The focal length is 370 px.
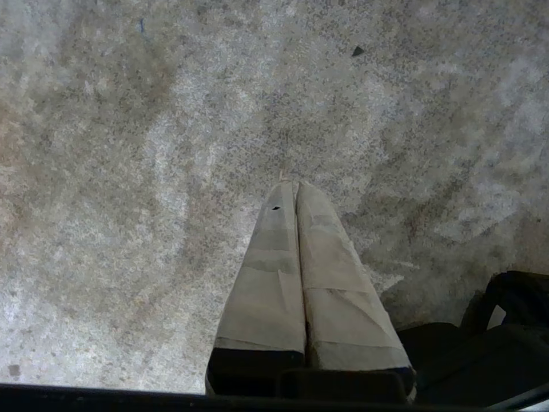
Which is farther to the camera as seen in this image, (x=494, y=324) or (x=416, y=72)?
(x=494, y=324)

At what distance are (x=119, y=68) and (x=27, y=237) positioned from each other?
0.261 metres

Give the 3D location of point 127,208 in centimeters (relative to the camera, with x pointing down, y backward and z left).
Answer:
(0.3, -47.6, 19.2)

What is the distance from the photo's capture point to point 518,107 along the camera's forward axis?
1.473ft

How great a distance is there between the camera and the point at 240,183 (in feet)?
1.543

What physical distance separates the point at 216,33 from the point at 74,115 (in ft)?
0.657

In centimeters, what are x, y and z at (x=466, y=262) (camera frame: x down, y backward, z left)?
(7.5, -50.3, -25.5)

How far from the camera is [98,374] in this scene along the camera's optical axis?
544 millimetres

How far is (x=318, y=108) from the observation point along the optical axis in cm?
44.8

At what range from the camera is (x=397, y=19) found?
0.422 m

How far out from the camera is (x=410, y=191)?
0.477 metres

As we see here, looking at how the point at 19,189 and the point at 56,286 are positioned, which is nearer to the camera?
the point at 19,189

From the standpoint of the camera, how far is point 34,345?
0.531 metres

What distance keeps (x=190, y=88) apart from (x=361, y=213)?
0.864 feet

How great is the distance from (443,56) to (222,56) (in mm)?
253

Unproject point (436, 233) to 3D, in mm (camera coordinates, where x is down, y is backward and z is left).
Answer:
(36, -492, -211)

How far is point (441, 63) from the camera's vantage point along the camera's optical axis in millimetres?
435

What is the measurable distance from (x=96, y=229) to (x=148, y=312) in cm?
13.8

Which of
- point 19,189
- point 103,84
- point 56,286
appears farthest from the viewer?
point 56,286

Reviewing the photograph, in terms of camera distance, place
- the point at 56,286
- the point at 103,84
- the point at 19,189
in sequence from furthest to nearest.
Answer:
the point at 56,286
the point at 19,189
the point at 103,84

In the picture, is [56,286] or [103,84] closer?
[103,84]

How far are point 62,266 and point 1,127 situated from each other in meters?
0.194

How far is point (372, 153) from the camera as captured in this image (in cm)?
46.3
